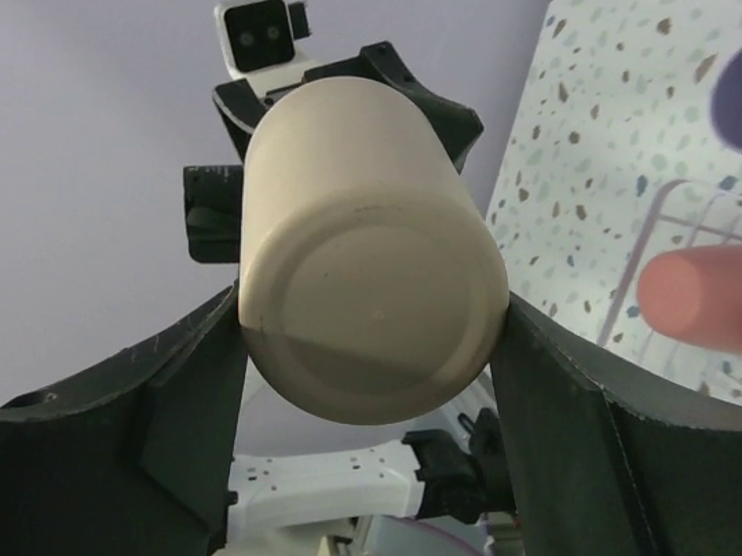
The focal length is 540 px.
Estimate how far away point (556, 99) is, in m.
0.670
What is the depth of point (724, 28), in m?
0.467
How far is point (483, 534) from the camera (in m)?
0.679
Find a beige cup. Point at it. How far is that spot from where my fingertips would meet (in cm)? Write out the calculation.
Where the fingertips would meet: pixel (370, 299), depth ~ 14.9 cm
Beige cup: pixel (375, 286), depth ~ 11.8 cm
Ahead = object depth - fingertip depth = 11.8 - 14.9 = -3.1 cm
Right of the fingertips ~ 0.1 cm
Down from the fingertips ~ -0.6 cm
Total distance = sqrt(ahead**2 + right**2 + down**2) = sqrt((-3.1)**2 + 0.1**2 + (-0.6)**2) = 3.2 cm
